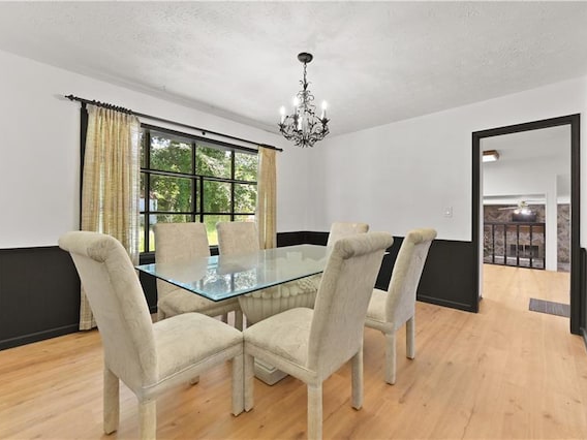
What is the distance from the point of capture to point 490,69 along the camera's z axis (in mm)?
2462

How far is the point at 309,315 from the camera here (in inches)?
66.7

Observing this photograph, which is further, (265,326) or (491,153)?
(491,153)

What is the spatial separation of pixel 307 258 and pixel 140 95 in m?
2.49

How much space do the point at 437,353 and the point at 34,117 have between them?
12.8 feet

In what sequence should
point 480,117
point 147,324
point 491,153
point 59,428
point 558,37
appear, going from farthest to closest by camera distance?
1. point 491,153
2. point 480,117
3. point 558,37
4. point 59,428
5. point 147,324

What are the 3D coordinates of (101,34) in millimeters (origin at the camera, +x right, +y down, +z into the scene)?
(-1380, -1341, 2119)

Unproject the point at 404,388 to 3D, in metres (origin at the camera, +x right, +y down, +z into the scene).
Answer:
(0.71, 1.08, 1.77)

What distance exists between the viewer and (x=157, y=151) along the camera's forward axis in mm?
3340

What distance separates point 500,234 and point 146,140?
24.9 ft

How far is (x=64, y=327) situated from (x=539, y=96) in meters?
5.12

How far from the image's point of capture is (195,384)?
6.12 ft

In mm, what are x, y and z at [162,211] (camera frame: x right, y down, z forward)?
(-1511, -101, 3373)

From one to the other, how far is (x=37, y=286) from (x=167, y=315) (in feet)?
4.33

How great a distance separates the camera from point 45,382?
193 cm

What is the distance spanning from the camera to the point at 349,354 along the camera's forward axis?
1.47 m

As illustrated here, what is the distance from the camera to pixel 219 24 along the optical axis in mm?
1942

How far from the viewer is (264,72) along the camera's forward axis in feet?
8.47

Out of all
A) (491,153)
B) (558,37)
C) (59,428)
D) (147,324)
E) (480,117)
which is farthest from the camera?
(491,153)

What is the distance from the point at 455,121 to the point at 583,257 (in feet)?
6.28

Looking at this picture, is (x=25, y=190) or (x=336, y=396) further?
(x=25, y=190)

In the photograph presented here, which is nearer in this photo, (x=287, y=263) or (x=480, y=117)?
(x=287, y=263)

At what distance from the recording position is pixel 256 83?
9.19 feet
